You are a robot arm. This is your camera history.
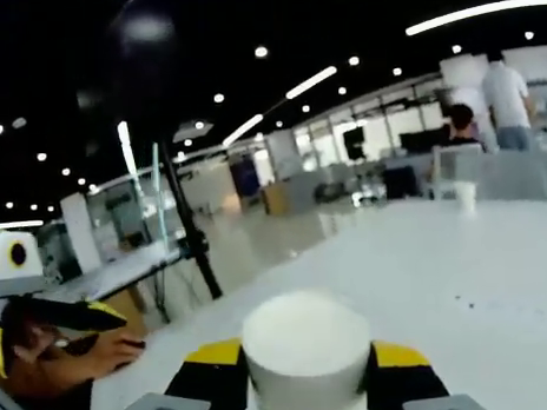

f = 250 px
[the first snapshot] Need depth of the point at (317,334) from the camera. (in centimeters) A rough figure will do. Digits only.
9
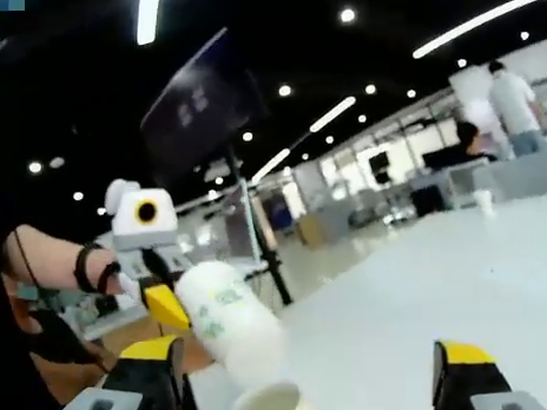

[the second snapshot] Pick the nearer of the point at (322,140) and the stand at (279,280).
stand at (279,280)
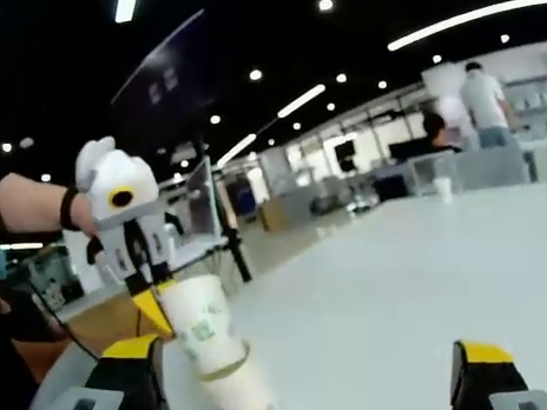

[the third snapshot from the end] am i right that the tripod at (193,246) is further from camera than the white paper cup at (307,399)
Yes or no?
Yes.
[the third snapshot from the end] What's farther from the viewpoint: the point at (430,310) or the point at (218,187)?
point at (218,187)
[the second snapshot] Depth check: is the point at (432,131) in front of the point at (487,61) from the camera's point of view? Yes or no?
No.
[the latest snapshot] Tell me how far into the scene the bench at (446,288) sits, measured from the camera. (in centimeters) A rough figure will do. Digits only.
32
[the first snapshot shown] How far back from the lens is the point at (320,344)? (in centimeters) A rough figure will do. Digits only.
8
